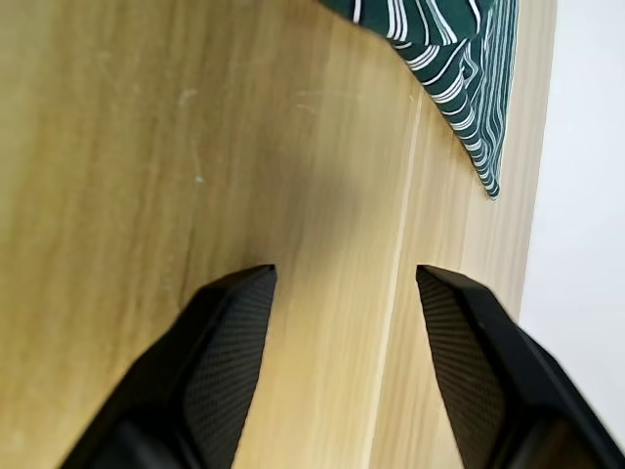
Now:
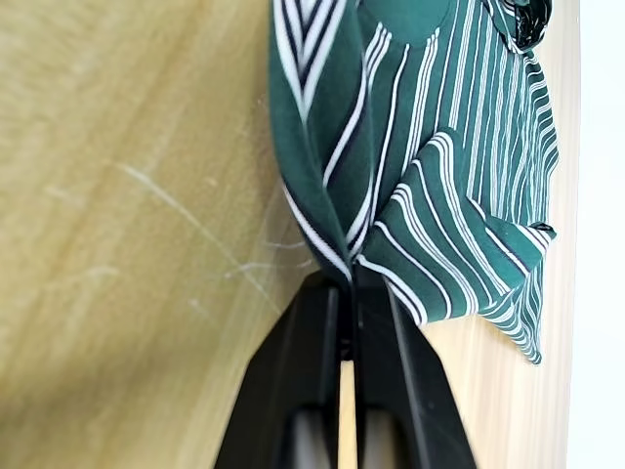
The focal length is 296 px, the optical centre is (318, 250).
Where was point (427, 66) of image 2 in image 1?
out of view
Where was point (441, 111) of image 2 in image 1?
out of view
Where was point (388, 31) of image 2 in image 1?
out of view
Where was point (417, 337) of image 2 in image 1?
on the gripper
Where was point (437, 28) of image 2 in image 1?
out of view
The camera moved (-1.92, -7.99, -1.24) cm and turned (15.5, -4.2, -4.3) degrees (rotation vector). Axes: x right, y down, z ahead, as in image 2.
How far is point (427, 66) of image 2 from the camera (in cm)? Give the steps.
Match in image 1: out of view, so can't triangulate
Depth by eye ≈ 15.5 cm
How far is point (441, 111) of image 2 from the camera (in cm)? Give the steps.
Match in image 1: out of view, so can't triangulate
Depth by eye ≈ 16.9 cm
